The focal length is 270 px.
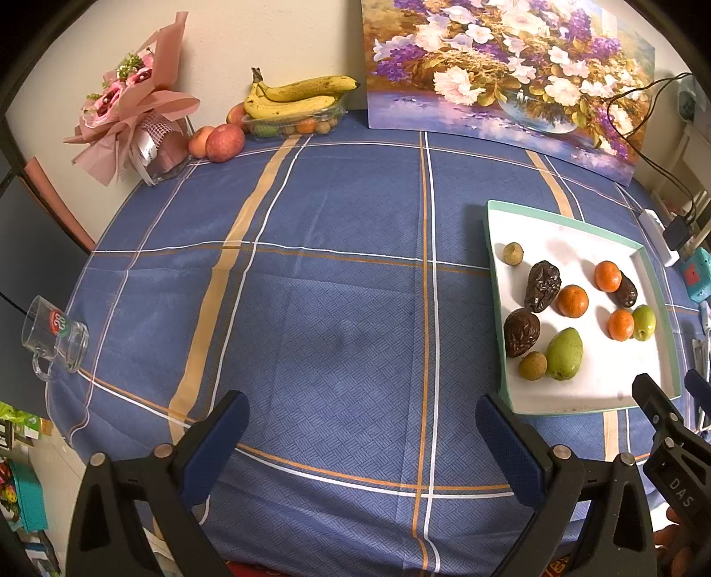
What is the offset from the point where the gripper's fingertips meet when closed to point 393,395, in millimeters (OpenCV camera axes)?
(28, 33, 85)

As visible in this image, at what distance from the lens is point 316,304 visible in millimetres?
257

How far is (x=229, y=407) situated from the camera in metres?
0.084

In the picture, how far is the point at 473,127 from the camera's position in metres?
0.365

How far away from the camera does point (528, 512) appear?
15.2 cm

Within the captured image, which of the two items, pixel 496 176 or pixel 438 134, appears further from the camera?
pixel 438 134

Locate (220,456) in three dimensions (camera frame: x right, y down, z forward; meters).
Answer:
(-0.046, 0.048, 0.073)

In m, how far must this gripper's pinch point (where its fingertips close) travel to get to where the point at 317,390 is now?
0.103

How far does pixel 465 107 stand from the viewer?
1.111 feet

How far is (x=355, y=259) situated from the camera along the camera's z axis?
27.6 cm

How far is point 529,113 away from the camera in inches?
12.20

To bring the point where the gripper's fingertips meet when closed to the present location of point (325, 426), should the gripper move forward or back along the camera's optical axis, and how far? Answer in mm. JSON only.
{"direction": "forward", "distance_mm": 77}

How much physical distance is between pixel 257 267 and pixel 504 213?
291 millimetres

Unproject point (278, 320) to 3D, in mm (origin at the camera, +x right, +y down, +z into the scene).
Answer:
(-78, 8, 252)

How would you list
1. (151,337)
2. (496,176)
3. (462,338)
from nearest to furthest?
(462,338)
(151,337)
(496,176)

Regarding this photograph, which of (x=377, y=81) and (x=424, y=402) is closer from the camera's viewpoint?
(x=424, y=402)

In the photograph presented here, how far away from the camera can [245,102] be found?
36.0 cm

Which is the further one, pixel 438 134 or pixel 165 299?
pixel 438 134

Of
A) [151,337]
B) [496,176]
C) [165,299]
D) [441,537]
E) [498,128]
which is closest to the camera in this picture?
[441,537]

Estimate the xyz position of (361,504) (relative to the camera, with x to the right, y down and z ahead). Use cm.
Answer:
(0.1, 15.1, 17.5)

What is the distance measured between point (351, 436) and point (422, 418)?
2.34 inches

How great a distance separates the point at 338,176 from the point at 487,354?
28.9cm

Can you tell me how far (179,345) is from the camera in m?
0.247

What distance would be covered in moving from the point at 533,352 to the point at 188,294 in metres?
0.364

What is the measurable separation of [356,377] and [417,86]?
449 mm

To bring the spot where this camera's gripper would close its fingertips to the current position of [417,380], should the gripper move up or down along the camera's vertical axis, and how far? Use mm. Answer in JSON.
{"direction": "down", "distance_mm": 22}

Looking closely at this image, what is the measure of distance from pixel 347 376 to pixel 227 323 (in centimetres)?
13.5
